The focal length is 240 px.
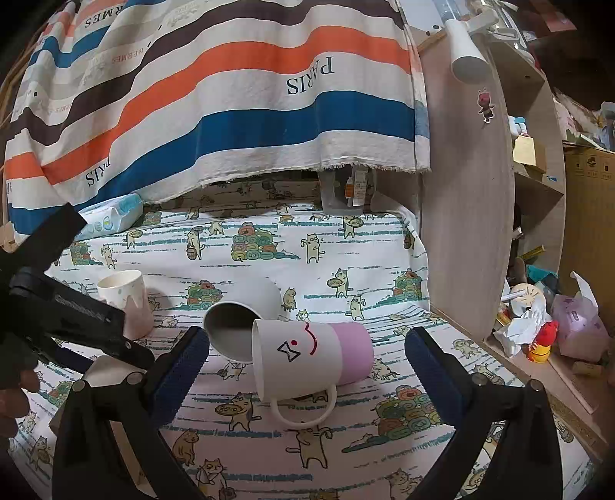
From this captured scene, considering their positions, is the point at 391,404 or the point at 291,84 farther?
the point at 291,84

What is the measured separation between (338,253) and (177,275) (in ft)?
0.94

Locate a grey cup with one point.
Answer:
[240,311]

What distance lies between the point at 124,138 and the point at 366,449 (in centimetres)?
62.2

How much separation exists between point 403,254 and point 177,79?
21.66 inches

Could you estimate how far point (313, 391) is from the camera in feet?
0.61

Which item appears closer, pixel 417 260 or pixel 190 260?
pixel 190 260

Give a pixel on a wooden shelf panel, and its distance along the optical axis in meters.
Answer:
(468,192), 0.275 meters

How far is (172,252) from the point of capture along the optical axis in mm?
354

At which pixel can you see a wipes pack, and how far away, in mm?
(112, 215), 321 mm

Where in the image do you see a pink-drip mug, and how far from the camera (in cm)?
(125,302), 25.5 cm

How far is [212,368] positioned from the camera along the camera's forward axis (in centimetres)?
24.4

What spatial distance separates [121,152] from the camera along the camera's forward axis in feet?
1.13

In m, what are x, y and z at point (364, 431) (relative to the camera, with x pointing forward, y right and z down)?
(0.162, 0.050, 0.150)

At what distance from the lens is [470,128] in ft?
0.78

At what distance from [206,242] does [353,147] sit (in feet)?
0.89

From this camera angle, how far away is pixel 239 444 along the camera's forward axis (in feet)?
0.48

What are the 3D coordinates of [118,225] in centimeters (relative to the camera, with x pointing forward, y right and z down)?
(33.5, -35.3, -6.4)

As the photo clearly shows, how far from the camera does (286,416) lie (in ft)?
0.59

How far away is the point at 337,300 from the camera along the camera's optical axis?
1.351 ft

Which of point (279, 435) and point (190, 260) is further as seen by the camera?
point (190, 260)
